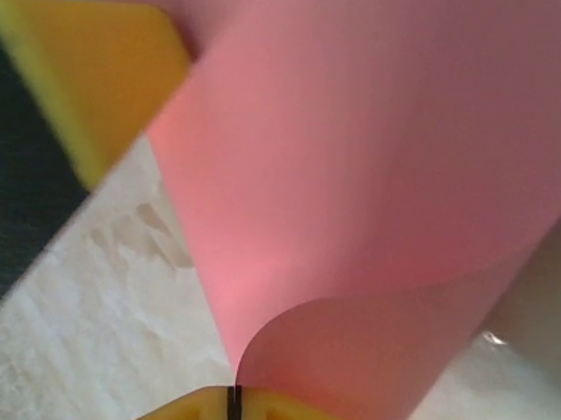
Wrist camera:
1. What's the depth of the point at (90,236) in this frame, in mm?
186 mm
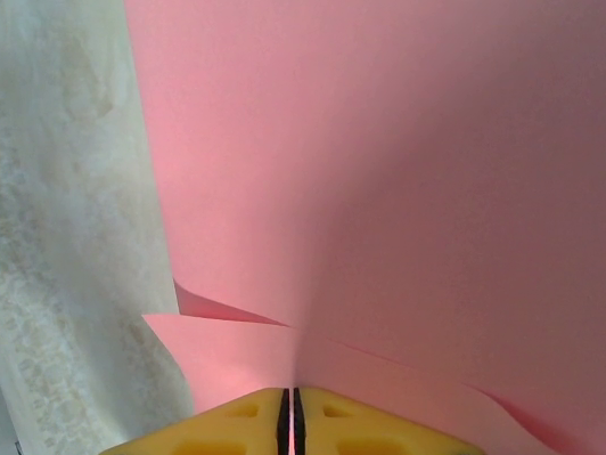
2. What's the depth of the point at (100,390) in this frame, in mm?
205 mm
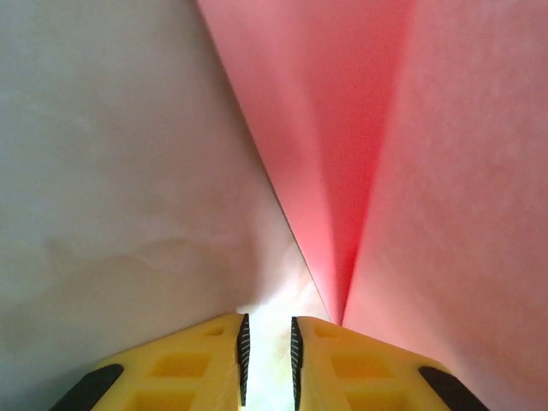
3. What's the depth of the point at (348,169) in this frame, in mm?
81 mm
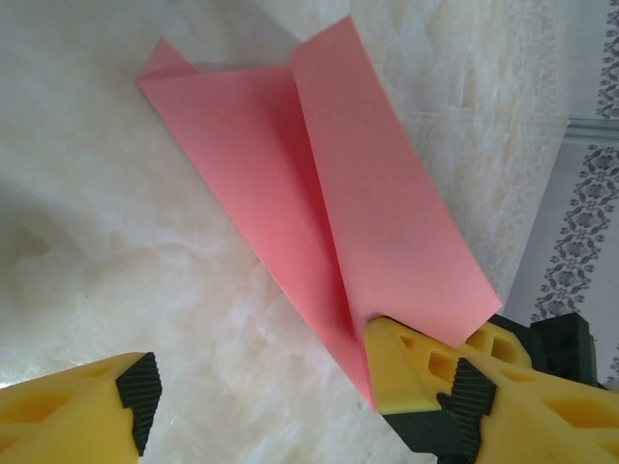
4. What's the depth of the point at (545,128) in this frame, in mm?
552 mm
